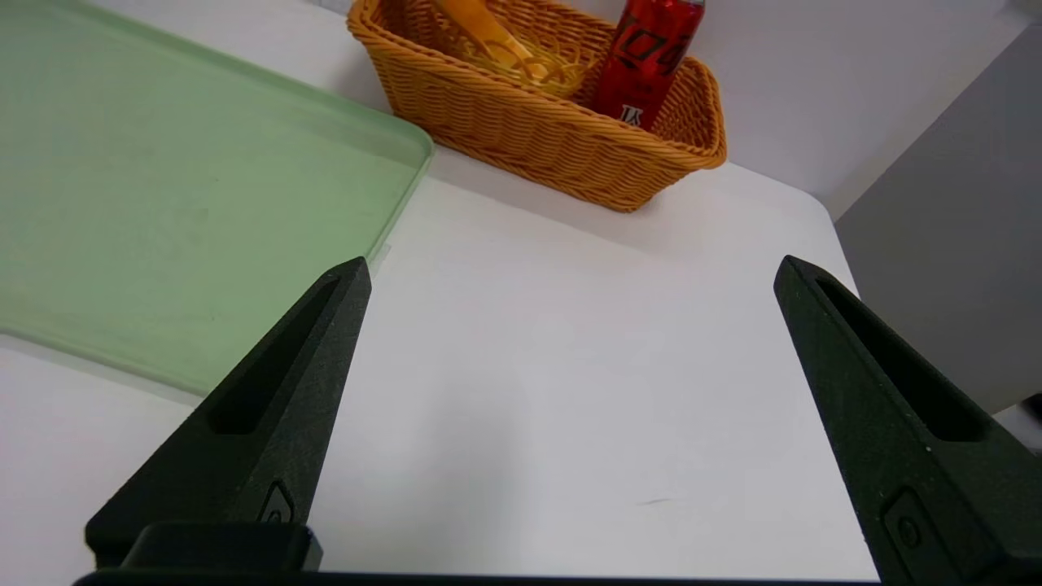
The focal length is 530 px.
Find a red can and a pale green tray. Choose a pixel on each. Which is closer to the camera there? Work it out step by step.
Red can: at (648, 56), depth ≈ 38.9 cm
Pale green tray: at (163, 203), depth ≈ 31.7 cm
Depths: 31.7 < 38.9
Closer to the camera: pale green tray
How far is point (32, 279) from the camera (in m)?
0.264
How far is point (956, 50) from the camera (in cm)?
46.5
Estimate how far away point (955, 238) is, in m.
0.612
